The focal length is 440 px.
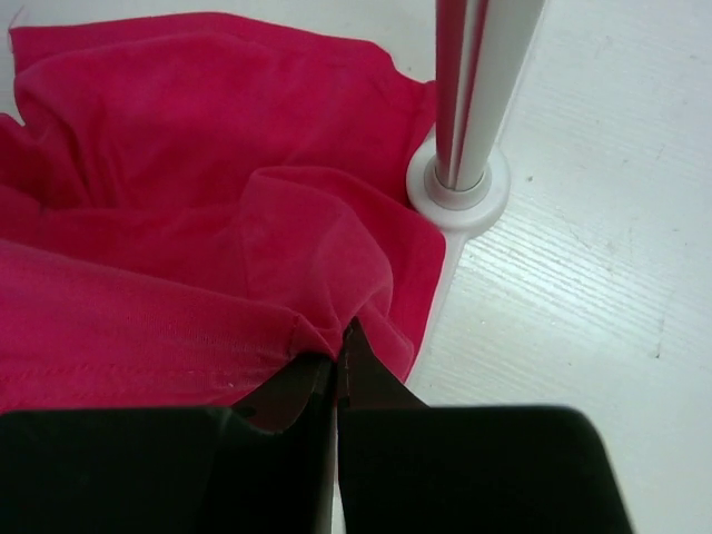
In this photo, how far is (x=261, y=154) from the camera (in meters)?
0.271

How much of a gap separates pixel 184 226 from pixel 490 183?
18.1cm

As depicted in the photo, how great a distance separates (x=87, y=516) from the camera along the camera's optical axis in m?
0.029

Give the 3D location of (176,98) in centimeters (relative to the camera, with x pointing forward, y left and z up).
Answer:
(27.8, 11.6, 10.9)

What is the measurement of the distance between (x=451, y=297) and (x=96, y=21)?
0.312 m

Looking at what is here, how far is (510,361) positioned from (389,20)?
22.5 cm

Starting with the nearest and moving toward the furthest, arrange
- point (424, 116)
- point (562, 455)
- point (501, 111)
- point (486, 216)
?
point (562, 455) < point (501, 111) < point (486, 216) < point (424, 116)

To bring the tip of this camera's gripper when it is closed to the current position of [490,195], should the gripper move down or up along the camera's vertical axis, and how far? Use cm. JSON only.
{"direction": "up", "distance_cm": 5.9}

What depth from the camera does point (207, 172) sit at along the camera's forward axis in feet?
0.898

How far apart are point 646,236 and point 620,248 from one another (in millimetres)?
16

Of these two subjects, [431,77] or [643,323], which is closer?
[643,323]

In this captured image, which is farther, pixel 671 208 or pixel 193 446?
pixel 671 208

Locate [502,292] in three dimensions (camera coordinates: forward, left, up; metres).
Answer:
(0.260, -0.085, -0.013)

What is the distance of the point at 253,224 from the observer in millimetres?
245

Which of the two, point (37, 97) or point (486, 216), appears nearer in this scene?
point (486, 216)

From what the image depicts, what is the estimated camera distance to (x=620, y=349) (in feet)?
0.818

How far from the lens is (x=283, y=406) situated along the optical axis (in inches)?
3.03

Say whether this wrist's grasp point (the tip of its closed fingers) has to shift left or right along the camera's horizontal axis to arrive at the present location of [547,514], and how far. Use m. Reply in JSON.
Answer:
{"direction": "right", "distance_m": 0.018}

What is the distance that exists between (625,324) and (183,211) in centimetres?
27.1

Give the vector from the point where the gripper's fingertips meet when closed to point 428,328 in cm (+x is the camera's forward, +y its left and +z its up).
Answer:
(11.4, -4.7, -1.6)

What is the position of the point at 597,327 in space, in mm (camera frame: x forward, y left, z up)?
(252, -138, -33)

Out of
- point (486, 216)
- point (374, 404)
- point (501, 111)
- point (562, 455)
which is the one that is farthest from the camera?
point (486, 216)

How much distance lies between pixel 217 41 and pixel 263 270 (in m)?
0.155

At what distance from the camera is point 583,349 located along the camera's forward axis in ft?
0.826

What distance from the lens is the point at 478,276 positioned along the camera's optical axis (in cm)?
26.2

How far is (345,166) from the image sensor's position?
0.267 metres

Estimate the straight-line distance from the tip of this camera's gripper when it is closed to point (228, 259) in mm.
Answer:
129
